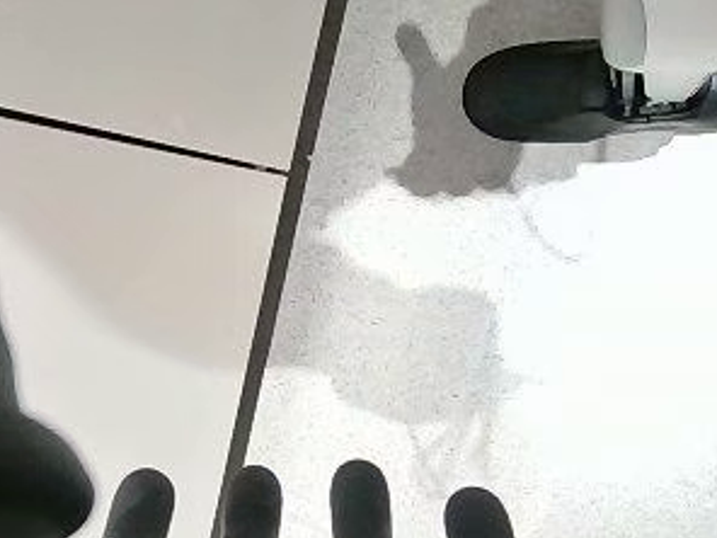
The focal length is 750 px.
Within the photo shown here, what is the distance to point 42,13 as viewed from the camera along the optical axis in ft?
0.991

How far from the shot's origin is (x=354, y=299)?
25.57 inches

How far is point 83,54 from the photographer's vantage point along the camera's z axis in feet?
1.085

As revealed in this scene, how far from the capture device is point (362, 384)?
651 millimetres

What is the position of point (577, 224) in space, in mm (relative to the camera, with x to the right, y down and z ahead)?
(163, -31, 607)

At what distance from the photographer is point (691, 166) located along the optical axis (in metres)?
0.585

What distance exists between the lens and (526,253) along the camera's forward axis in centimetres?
61.7

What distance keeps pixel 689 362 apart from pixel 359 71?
0.337 meters

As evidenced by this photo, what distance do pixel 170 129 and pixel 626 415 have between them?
0.407 meters

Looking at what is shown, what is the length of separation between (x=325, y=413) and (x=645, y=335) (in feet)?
0.853

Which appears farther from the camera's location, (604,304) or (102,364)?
(604,304)

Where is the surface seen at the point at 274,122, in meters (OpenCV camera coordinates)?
(-0.059, -0.099, 0.530)

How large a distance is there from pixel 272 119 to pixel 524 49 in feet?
0.636

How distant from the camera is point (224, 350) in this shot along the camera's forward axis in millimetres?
544

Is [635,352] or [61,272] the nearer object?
[61,272]

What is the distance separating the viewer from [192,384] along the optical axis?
0.509 m

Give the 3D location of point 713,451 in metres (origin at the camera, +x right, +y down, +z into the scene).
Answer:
(0.258, 0.138, 0.589)

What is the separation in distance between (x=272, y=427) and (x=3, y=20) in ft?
1.493

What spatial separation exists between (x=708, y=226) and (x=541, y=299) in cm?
12.1

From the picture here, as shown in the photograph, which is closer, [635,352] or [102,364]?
[102,364]

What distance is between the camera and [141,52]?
37.1 centimetres
